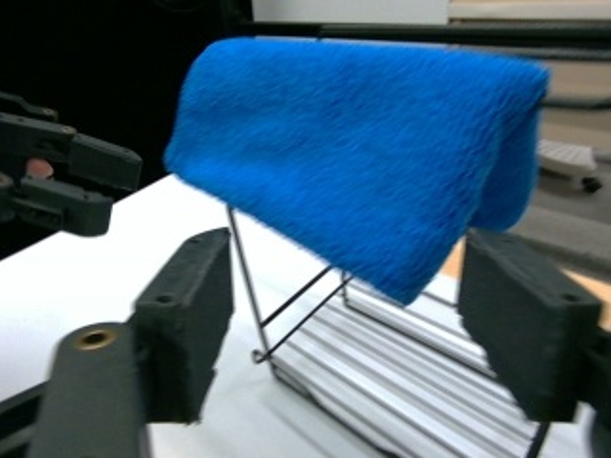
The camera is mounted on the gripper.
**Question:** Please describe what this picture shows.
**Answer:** The picture shows a blue towel hanging over a dark wire rack on a white surface, with black robotic gripper fingers in the foreground and another black gripper at the left.

**Question:** what is distance of the surface at (545, 212) to the camera
Measure in metres.
**Answer:** 1.523

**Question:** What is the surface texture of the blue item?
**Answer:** The blue item has a soft, fuzzy texture.

**Question:** How far back from the lens is the towel at (365, 144) in metres?
**Answer:** 0.147

**Question:** For this photo, is the surface at (273, 371) or the surface at (367, 302) closer to the camera?
**Answer:** surface at (273, 371)

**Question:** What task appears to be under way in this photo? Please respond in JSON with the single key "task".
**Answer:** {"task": "handling a towel draped over a rack"}

